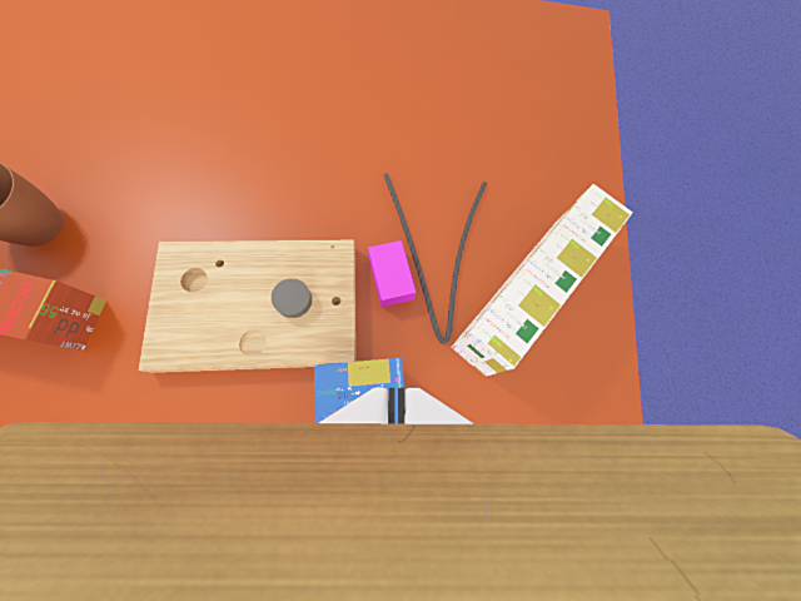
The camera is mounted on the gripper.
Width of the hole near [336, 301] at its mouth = 1 centimetre
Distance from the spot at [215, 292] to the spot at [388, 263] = 18 centimetres
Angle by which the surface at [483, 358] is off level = 90 degrees
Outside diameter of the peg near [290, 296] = 4 centimetres
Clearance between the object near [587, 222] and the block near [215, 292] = 10 centimetres
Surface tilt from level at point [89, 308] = 90 degrees
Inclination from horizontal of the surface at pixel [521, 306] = 0 degrees
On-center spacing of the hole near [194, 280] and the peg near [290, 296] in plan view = 10 centimetres
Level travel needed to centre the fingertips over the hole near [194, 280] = 23 centimetres
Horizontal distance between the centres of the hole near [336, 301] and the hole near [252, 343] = 9 centimetres
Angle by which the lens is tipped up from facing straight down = 17 degrees
